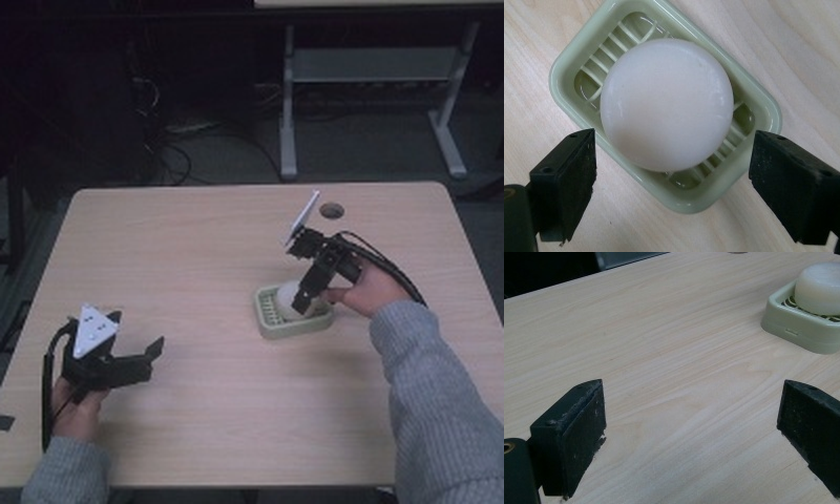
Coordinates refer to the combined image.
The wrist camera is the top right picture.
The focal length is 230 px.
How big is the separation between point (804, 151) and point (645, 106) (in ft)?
0.212

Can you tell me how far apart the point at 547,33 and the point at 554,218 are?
0.473 feet

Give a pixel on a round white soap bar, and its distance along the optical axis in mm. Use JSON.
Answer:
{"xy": [667, 102], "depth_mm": 105}

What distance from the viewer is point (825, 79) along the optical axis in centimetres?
15.4

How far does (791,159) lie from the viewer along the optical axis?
0.251 feet

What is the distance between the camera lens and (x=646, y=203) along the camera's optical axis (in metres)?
0.163

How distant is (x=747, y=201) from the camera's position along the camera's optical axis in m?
0.162

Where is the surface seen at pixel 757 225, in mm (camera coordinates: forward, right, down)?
(163, 58, 68)

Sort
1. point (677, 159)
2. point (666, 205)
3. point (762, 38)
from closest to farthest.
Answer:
point (677, 159)
point (666, 205)
point (762, 38)

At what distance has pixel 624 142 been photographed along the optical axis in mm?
109

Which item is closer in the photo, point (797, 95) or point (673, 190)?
point (673, 190)

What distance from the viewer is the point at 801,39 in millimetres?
153

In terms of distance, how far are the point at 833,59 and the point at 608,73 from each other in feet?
0.462

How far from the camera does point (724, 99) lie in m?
0.106

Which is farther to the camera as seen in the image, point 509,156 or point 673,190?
point 509,156

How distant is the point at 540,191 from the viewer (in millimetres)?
59

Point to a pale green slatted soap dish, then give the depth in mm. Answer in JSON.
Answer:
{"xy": [581, 63], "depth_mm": 131}

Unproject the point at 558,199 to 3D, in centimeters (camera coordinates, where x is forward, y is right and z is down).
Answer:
(6.0, -3.1, 2.0)

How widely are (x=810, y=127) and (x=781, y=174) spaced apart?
9.4cm
